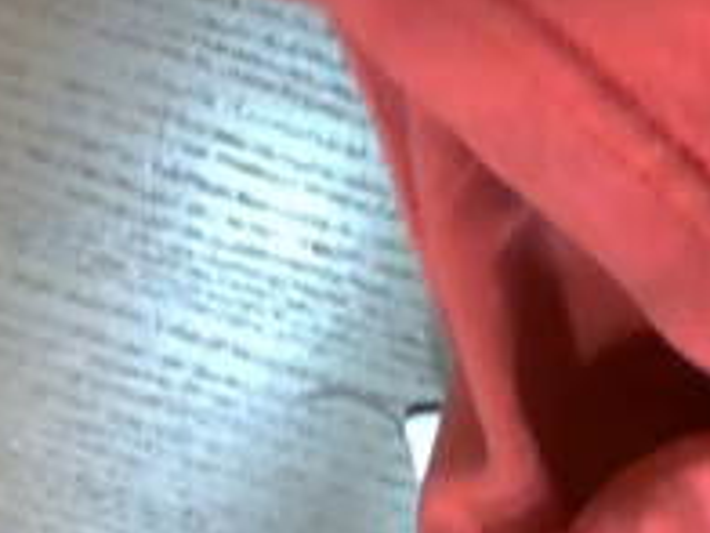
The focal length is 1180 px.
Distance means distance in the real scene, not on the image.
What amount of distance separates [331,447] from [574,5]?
0.09 meters

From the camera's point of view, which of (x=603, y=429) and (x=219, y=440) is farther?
(x=219, y=440)

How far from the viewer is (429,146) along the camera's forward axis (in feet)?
0.46

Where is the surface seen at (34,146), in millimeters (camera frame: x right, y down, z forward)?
(-47, -18, 175)

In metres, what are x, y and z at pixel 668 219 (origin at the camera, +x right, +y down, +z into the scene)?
(0.036, -0.005, 0.134)

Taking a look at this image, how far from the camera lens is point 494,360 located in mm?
148

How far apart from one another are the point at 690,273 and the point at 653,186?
0.040 ft

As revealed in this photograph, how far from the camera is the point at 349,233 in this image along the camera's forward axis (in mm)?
175

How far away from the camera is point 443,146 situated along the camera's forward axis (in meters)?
0.14

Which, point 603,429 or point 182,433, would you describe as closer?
point 603,429

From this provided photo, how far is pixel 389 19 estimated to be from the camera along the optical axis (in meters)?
0.13

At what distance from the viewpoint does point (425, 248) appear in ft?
0.48

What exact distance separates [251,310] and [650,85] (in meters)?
0.08

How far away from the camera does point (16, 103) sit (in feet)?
0.56

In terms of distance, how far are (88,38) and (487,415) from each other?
0.08 m

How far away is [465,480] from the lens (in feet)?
0.51

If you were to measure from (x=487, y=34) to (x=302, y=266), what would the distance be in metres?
0.06

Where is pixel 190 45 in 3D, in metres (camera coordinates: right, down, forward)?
(-0.023, -0.031, 0.164)

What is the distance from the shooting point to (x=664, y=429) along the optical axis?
157 millimetres

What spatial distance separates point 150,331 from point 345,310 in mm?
31
